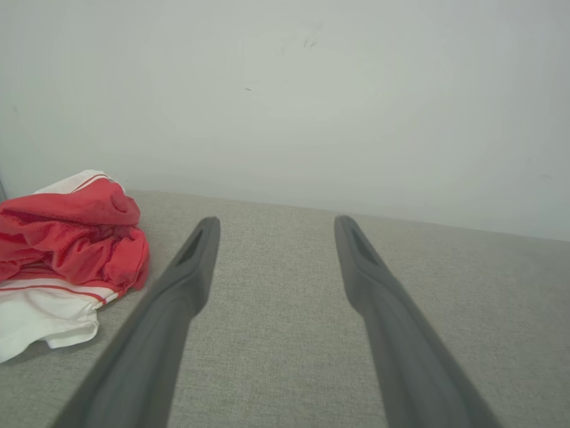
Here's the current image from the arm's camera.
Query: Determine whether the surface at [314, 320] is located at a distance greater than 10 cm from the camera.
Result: yes
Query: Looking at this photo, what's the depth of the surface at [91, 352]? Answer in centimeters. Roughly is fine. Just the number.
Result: 23
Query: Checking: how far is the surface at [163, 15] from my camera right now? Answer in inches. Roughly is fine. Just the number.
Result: 20
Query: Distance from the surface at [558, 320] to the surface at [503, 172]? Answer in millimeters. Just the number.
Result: 407
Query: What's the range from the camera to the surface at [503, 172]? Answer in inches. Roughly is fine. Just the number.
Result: 24
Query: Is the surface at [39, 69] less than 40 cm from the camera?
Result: no
